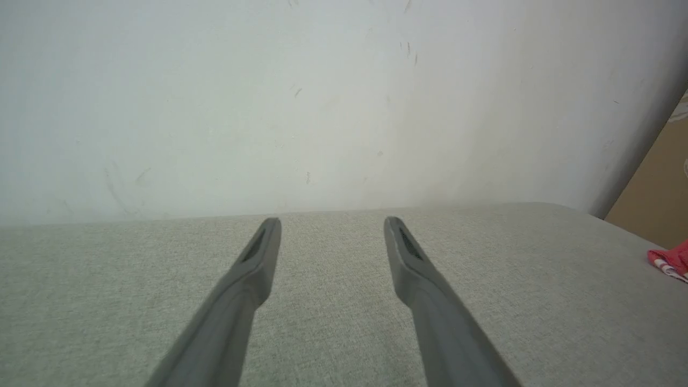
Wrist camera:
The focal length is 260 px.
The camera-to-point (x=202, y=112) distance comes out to 33.4 centimeters.
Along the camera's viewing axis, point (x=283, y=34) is 32.6 centimeters out.
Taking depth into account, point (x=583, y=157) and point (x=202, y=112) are 89.7 centimeters apart.
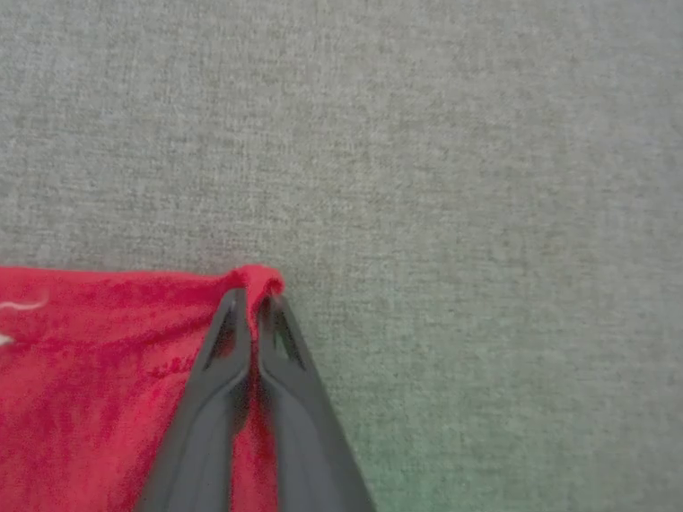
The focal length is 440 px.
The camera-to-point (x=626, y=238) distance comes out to 13.4 centimeters.
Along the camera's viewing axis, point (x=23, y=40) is 9.8 centimeters out.
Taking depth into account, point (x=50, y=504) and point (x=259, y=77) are 10.8 centimeters apart.
